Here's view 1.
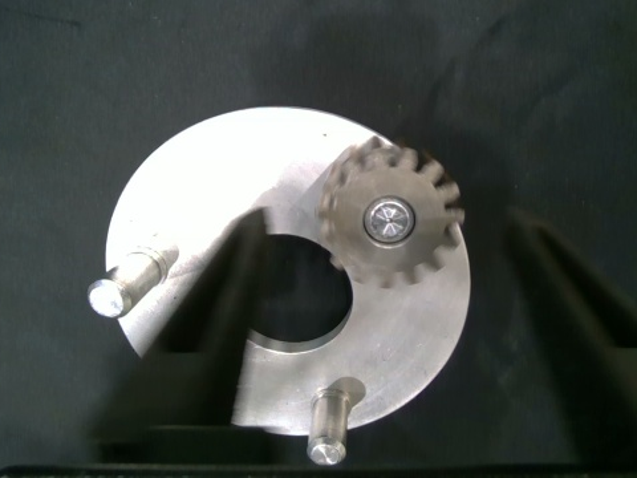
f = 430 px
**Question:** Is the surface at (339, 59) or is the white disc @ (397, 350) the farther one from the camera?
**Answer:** the white disc @ (397, 350)

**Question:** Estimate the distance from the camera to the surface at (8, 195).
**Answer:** roughly 17.0 cm

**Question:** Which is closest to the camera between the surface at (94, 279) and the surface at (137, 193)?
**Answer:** the surface at (137, 193)

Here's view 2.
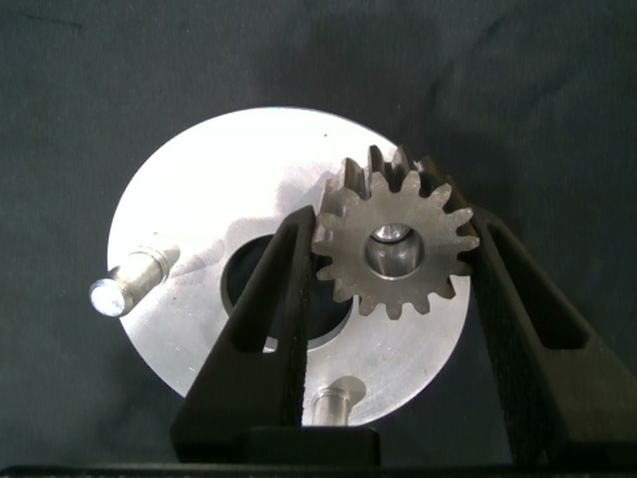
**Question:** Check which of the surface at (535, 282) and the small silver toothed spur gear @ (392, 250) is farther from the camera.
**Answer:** the small silver toothed spur gear @ (392, 250)

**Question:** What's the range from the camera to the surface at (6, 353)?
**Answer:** roughly 19.9 cm

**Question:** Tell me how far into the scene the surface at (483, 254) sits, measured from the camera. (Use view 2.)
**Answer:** roughly 9.8 cm

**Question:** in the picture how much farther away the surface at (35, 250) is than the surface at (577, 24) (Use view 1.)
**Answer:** roughly 5.0 cm

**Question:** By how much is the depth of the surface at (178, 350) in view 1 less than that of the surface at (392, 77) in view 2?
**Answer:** 5.5 cm

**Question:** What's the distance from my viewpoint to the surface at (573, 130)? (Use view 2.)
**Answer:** roughly 13.8 cm

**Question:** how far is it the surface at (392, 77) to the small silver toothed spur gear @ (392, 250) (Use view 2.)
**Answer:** roughly 6.3 cm

